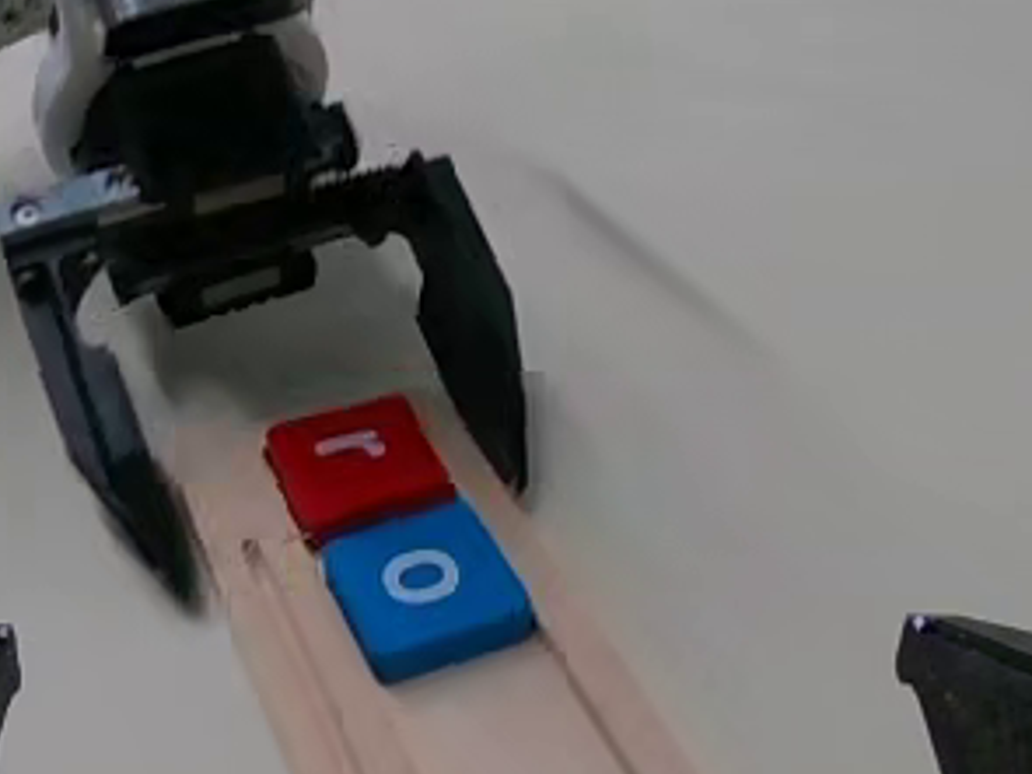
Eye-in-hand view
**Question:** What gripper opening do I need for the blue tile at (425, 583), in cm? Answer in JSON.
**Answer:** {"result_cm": 3.1}

